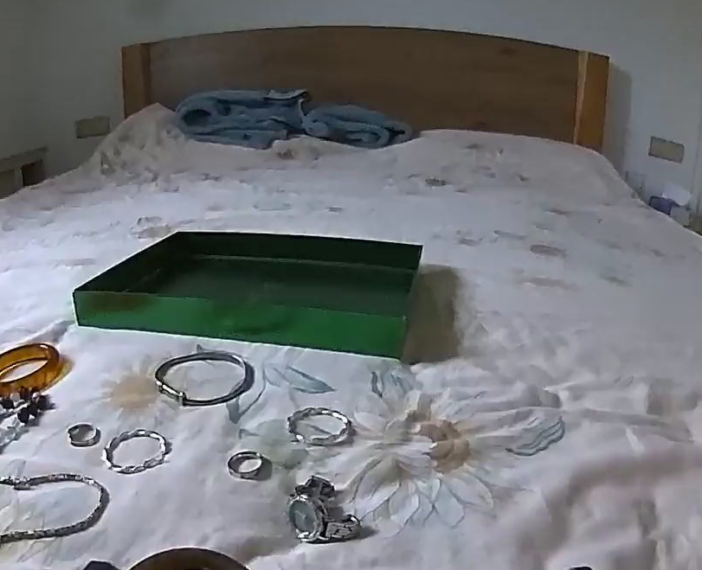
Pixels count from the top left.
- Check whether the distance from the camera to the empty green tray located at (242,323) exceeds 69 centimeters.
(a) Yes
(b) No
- b
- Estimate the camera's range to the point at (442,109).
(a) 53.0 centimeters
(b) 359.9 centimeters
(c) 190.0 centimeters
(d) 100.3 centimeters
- c
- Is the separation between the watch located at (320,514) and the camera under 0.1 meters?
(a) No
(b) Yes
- a
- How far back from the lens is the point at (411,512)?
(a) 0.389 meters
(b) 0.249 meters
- b
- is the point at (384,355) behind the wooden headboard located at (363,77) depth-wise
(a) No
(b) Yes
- a
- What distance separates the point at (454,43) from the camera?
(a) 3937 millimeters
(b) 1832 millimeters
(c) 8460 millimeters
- b
